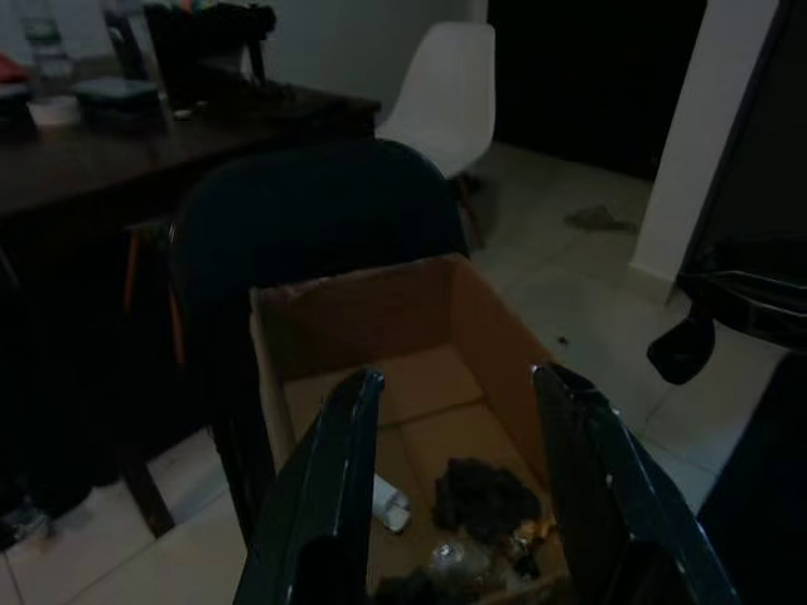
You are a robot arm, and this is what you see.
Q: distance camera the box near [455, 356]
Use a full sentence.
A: Measured from the camera, the box near [455, 356] is 79.5 centimetres away.
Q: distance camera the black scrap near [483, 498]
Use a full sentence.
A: Measured from the camera, the black scrap near [483, 498] is 54.0 centimetres away.
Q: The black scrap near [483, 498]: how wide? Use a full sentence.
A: The physical width of the black scrap near [483, 498] comes out to 10.2 centimetres.
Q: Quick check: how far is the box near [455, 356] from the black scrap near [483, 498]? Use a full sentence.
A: A string stretched from the box near [455, 356] to the black scrap near [483, 498] would measure 28.3 centimetres.
